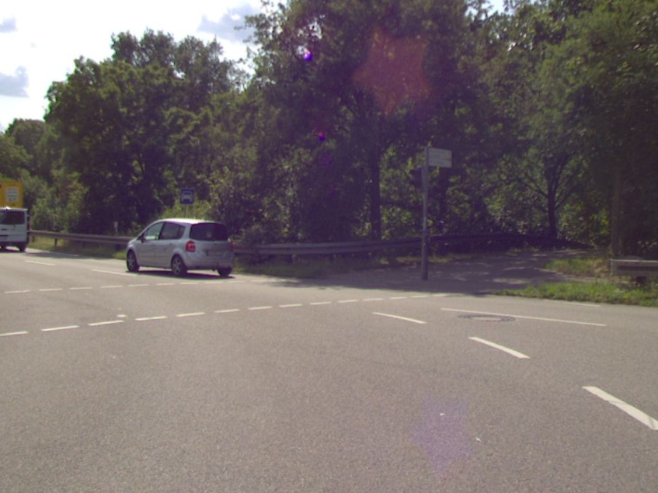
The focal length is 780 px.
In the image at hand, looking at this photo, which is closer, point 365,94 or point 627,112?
point 627,112

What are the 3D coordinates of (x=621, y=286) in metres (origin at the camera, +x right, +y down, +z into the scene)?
(5.80, 0.77, 15.39)

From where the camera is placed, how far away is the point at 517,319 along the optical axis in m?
11.9

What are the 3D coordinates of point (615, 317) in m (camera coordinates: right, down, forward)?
(4.44, 1.08, 12.08)

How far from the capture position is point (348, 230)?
2526 centimetres

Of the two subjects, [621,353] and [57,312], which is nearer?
[621,353]

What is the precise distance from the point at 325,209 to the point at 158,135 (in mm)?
17296

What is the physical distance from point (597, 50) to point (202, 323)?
45.8ft

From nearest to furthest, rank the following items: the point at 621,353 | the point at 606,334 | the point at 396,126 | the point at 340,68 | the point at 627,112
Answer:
the point at 621,353 < the point at 606,334 < the point at 627,112 < the point at 340,68 < the point at 396,126

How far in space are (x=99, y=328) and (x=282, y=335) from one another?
2.70 metres

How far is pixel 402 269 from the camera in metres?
23.7

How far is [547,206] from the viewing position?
36847mm

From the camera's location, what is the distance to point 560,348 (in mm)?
8950

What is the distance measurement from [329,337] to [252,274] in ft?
37.5

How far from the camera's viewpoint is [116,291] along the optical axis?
54.1 ft

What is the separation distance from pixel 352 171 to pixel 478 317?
1263cm

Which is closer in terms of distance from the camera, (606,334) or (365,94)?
(606,334)

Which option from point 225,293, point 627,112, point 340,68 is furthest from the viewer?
point 340,68

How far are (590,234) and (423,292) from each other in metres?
29.7

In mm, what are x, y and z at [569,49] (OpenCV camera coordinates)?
(6114, -4885, 19598)

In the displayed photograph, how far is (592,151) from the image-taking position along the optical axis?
20.1 metres

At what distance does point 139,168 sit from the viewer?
4020cm

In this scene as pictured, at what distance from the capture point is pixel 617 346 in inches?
356
